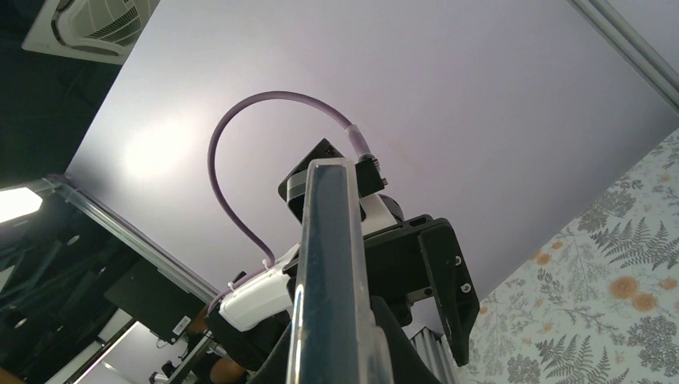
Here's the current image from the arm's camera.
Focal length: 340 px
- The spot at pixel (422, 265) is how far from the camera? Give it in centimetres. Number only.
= 23.7
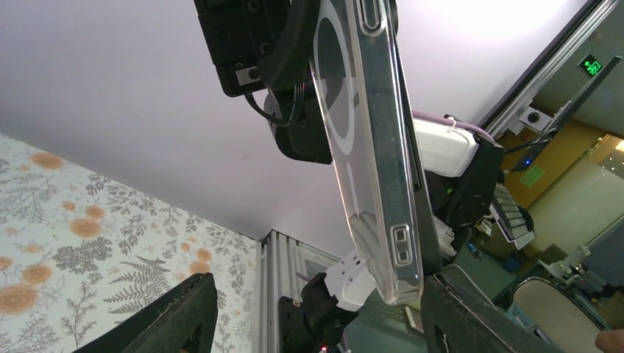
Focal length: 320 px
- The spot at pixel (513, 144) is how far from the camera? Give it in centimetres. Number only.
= 75.9
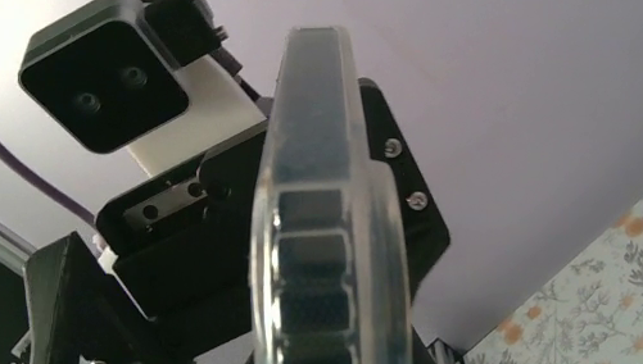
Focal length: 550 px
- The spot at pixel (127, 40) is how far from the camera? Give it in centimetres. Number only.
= 17.2
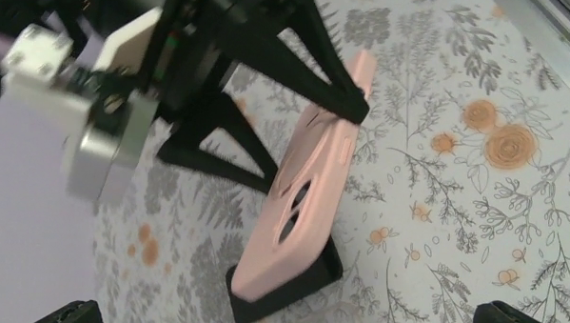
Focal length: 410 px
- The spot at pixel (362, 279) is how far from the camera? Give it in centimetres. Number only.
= 39.0
